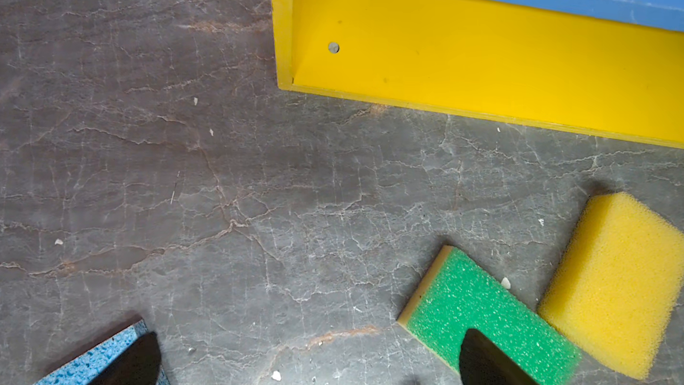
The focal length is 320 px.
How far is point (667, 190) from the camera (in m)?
0.282
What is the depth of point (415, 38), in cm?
27.9
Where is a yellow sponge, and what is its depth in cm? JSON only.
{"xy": [609, 298], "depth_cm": 23.6}
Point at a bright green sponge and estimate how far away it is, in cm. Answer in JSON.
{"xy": [460, 300], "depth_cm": 23.4}
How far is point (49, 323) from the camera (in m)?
0.233
